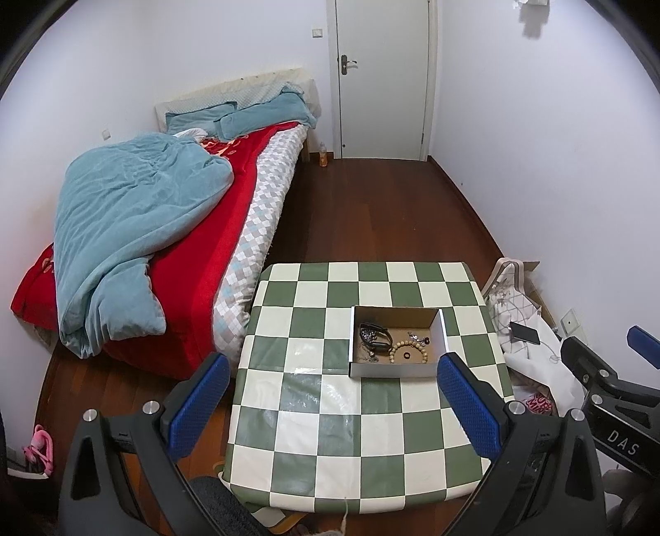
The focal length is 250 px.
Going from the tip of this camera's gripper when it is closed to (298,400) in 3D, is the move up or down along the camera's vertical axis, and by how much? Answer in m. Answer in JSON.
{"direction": "down", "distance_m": 0.184}

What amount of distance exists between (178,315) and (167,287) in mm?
88

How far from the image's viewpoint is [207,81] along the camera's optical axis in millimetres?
1534

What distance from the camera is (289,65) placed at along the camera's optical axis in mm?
1527

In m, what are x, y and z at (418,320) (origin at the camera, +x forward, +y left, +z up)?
(0.494, -0.177, -0.084)

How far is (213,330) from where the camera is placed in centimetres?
52.3

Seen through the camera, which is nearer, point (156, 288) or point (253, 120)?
point (156, 288)

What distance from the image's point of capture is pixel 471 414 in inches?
2.98

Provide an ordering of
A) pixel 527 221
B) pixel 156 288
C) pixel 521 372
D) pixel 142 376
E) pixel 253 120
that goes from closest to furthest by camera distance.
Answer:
pixel 156 288 → pixel 521 372 → pixel 142 376 → pixel 527 221 → pixel 253 120

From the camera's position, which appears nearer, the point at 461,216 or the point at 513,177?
the point at 513,177

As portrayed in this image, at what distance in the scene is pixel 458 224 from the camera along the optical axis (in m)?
1.504

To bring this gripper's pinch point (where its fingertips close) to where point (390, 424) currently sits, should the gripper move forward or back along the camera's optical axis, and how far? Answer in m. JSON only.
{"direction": "forward", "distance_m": 0.253}

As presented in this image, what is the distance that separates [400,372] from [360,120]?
7.201ft

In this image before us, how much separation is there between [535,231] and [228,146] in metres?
1.811

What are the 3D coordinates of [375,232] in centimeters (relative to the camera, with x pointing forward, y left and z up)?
(144.1, -25.0, 27.6)

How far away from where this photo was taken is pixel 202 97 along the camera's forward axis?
1.601 meters

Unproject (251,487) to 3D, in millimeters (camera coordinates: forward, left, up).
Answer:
(304, 136, -351)

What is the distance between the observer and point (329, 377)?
0.452 metres

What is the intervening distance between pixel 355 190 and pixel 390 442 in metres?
1.710

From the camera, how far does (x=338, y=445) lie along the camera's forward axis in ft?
1.192

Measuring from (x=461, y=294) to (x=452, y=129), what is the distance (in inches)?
66.77

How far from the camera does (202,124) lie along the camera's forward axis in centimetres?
162.8

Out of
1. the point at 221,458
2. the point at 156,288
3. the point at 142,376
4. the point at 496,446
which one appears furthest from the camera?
the point at 142,376

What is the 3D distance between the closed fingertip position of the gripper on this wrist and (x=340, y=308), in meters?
0.430

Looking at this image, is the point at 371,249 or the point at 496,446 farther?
the point at 371,249

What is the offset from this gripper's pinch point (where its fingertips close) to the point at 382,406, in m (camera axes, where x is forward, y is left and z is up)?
(0.277, -0.091, -0.193)

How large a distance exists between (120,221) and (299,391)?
0.685 meters
